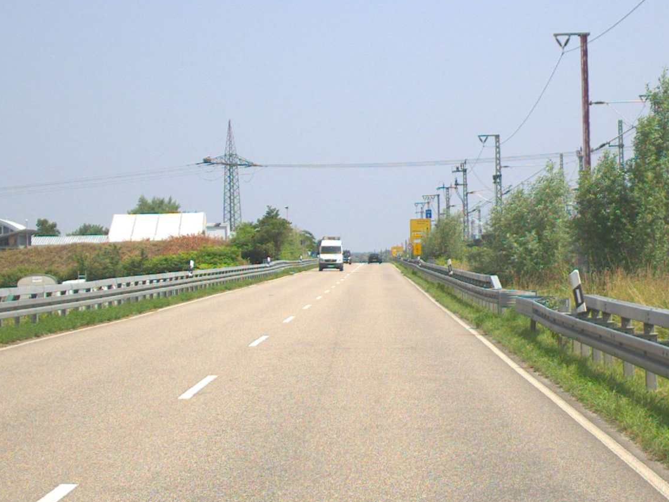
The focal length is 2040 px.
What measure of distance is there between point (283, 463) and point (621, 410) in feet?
16.5

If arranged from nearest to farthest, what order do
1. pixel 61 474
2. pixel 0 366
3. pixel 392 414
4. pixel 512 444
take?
1. pixel 61 474
2. pixel 512 444
3. pixel 392 414
4. pixel 0 366

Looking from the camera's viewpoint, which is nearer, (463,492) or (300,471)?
(463,492)

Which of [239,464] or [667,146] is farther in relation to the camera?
[667,146]

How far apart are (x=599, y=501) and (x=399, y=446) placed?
11.8 ft

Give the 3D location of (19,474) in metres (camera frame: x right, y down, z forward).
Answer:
(-2.18, 1.54, 14.19)

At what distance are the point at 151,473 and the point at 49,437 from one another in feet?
9.88

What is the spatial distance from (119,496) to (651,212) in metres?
40.0

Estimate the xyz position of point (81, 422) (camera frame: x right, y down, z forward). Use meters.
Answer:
(-2.26, 1.52, 18.29)

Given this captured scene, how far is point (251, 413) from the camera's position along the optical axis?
19.2 m

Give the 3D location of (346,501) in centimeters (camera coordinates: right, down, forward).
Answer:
(8, 154, 1254)

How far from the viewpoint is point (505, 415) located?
756 inches

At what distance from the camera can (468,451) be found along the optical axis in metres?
15.8

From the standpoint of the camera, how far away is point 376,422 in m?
18.4

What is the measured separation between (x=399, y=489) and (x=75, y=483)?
2.16 metres

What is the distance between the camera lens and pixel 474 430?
57.8ft

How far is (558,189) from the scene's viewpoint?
2961 inches

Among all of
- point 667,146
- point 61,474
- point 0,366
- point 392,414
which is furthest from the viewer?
point 667,146

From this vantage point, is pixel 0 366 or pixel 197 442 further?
pixel 0 366

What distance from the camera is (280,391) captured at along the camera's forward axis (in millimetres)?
22189

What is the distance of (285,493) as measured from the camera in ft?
42.3

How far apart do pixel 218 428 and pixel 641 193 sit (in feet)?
116

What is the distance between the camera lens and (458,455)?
1540 centimetres
